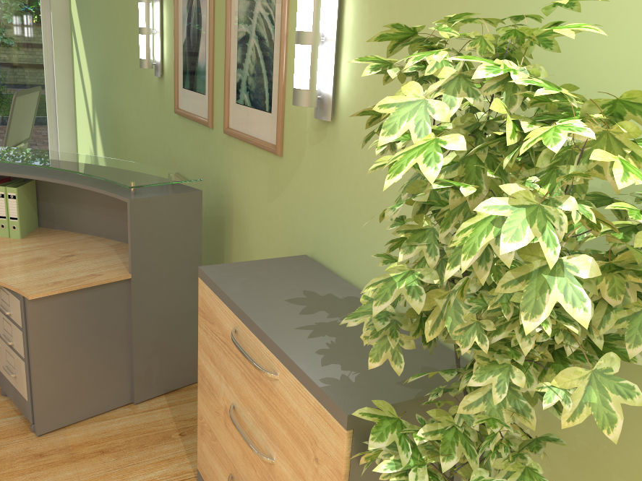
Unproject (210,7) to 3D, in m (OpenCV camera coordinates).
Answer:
(-0.58, -1.23, 3.39)

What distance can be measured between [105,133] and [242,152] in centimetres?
364

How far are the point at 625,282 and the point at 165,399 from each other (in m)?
2.74

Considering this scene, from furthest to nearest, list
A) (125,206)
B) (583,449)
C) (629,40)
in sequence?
1. (125,206)
2. (583,449)
3. (629,40)

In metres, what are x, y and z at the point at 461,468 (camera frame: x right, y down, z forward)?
(0.29, 0.46, 1.31)

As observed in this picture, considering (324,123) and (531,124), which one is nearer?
(531,124)

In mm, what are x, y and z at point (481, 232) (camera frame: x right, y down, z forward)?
(227, -12, 905)

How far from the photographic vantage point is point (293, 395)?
5.84ft

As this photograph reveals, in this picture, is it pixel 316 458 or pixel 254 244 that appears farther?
pixel 254 244

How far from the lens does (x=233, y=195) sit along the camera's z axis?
340 cm

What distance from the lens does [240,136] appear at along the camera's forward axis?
125 inches

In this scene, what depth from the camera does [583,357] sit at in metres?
1.14

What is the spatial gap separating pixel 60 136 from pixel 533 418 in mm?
7913

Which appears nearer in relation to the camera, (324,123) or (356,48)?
(356,48)

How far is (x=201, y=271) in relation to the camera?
2.42 m

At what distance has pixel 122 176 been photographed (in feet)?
10.3

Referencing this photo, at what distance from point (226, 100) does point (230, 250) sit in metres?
0.80

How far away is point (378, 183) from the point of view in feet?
7.14

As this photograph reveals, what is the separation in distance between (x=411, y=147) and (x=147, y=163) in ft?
13.9

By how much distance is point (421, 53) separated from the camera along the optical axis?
1.08 meters

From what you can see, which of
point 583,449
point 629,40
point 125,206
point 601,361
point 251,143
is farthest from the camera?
point 125,206

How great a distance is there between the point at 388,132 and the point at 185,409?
2585 mm

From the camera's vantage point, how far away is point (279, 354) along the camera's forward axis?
6.04 feet
